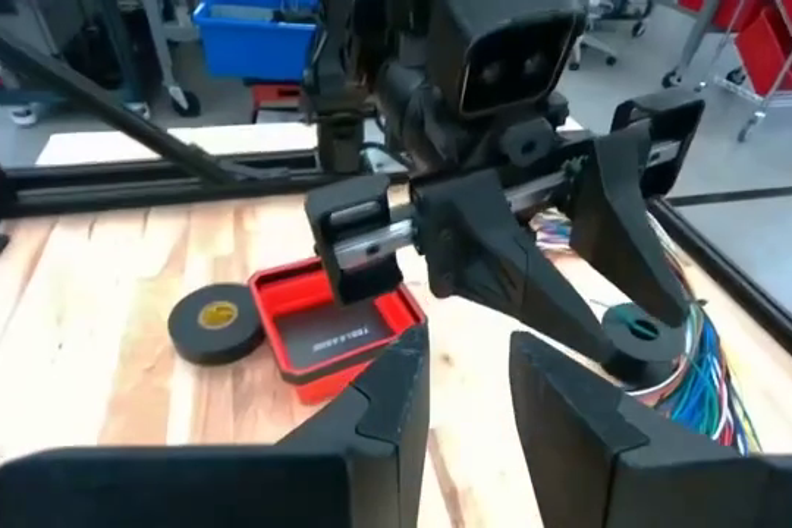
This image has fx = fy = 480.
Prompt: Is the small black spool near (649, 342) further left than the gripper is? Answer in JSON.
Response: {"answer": false}

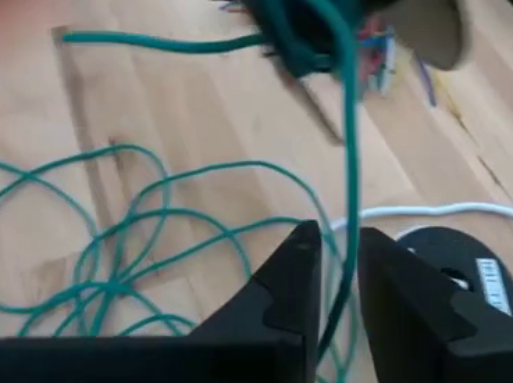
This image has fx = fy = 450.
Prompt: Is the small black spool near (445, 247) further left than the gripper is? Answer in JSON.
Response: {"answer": false}

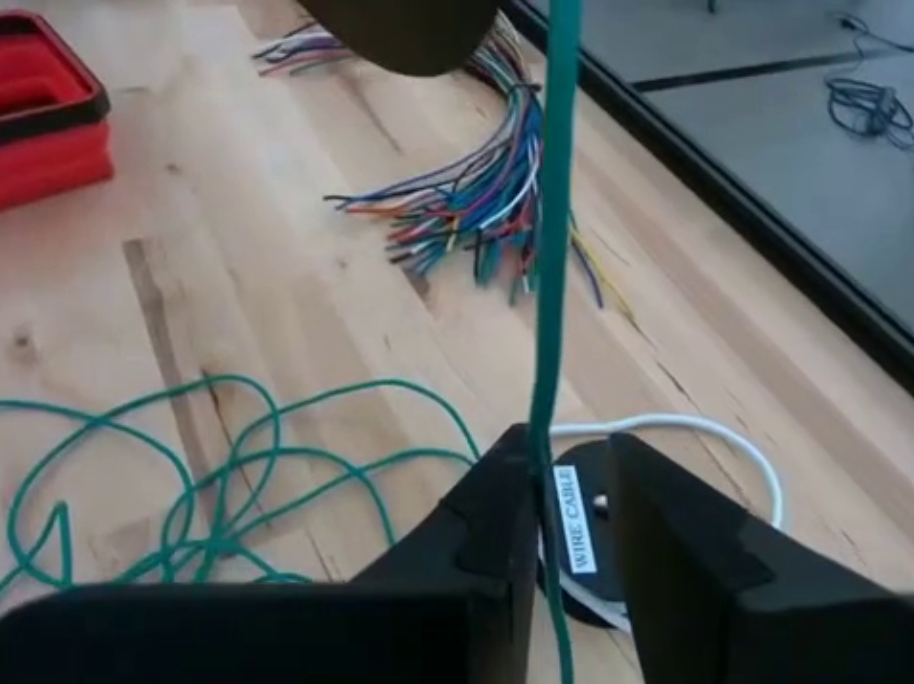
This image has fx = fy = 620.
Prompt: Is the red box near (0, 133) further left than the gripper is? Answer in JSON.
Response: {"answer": true}

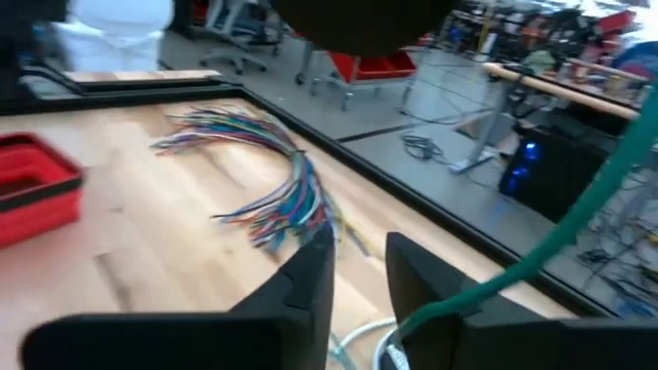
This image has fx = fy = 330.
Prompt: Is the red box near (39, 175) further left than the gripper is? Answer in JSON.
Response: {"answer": true}

